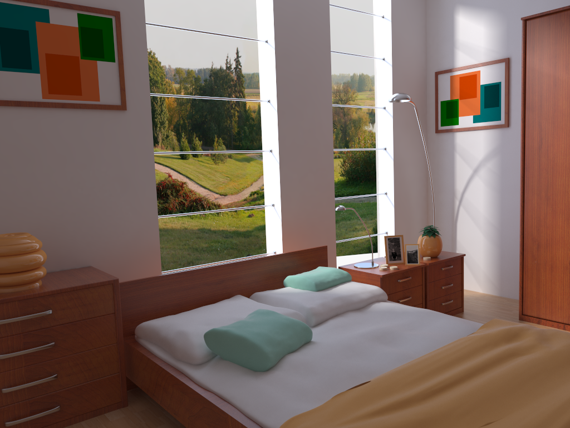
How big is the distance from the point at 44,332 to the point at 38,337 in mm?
28

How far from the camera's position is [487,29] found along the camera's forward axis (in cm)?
383

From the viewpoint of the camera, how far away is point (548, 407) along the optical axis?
1547mm

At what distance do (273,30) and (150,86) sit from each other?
208cm

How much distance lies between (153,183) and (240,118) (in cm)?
280

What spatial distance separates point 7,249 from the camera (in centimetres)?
207

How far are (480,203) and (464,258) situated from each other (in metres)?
0.49

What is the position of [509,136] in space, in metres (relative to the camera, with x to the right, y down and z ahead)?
(1.71, -0.59, 3.78)

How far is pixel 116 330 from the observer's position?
230 cm

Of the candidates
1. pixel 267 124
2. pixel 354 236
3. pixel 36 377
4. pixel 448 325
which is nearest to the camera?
pixel 36 377

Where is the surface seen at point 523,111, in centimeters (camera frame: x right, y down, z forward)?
(155, -67, 321)

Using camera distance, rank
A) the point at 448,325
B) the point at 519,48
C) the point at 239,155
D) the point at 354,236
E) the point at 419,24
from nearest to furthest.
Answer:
1. the point at 448,325
2. the point at 519,48
3. the point at 419,24
4. the point at 239,155
5. the point at 354,236

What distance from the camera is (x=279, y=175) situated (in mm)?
3359

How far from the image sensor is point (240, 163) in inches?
216

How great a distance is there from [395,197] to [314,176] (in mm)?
924

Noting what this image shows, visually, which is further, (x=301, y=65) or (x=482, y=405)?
(x=301, y=65)

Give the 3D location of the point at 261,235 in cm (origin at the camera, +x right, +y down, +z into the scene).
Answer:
(-27, 25, 566)

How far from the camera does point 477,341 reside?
2067mm

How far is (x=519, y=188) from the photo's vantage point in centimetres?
375

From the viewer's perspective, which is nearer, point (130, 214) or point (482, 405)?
point (482, 405)

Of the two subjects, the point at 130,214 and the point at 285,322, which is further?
the point at 130,214

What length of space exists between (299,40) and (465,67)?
58.1 inches

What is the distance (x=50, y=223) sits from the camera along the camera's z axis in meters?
2.48
